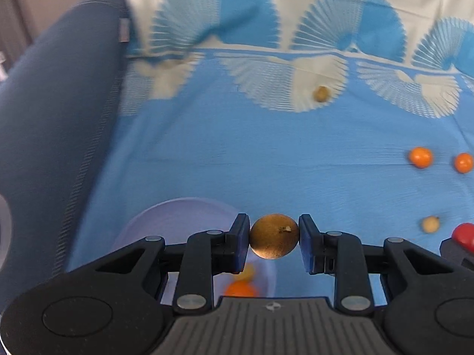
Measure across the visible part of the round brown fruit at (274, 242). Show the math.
Actual size ≈ 2.3 cm
Edges: (274, 213), (274, 259)
Apparent size = 259 - 213 = 46 px
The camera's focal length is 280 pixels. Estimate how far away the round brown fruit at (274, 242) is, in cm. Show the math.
Distance = focal length * actual size / apparent size = 280 * 2.3 / 46 = 14.0 cm
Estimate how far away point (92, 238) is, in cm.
29.1
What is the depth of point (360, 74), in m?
0.538
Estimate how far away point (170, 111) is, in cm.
43.0
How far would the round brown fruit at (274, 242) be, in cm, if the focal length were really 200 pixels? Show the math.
Distance = focal length * actual size / apparent size = 200 * 2.3 / 46 = 10.0 cm
